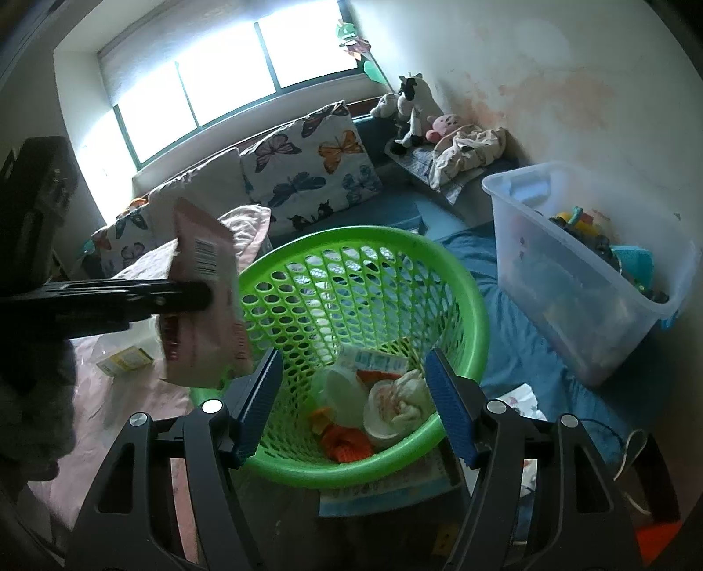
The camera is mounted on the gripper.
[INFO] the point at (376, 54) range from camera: 109.3 centimetres
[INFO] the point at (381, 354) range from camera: 39.8 centimetres
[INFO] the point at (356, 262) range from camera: 32.9 centimetres
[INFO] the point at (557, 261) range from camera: 34.5 centimetres
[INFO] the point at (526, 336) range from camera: 45.6 centimetres
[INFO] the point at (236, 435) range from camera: 6.7 centimetres
